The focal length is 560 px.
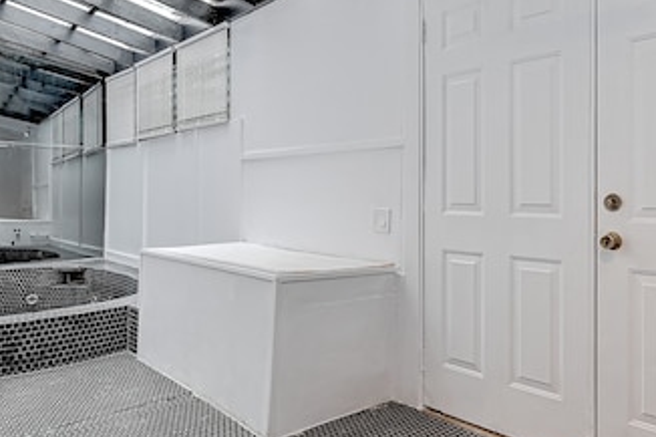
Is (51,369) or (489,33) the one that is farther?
(51,369)

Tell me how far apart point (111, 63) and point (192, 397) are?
4167 millimetres

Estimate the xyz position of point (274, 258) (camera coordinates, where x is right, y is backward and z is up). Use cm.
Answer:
(-27, -308, -20)

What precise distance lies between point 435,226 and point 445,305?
37 cm

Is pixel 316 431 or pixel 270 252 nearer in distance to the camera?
pixel 316 431

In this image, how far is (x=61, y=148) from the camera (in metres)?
6.71

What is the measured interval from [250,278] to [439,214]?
0.93m

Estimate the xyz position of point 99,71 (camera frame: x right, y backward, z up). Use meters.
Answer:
(-2.46, -6.25, 1.63)

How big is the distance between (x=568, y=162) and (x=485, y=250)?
0.56m

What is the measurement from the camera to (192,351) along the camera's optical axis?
314 centimetres

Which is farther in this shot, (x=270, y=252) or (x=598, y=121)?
(x=270, y=252)

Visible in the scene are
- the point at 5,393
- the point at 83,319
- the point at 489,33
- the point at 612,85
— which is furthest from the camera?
the point at 83,319

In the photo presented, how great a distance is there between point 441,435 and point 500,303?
0.63 meters

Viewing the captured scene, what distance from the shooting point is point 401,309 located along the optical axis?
2899mm

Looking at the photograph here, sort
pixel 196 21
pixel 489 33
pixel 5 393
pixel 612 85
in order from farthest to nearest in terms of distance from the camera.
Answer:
pixel 196 21 → pixel 5 393 → pixel 489 33 → pixel 612 85

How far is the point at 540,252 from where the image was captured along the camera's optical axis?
227 cm

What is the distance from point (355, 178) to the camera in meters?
3.15

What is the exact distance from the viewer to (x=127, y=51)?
5577mm

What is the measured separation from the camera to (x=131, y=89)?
583 centimetres

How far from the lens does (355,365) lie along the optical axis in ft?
9.15

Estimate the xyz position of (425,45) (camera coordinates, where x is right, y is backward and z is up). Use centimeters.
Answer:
(49, -267, 87)

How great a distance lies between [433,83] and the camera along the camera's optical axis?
2.66m

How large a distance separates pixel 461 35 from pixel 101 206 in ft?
16.3
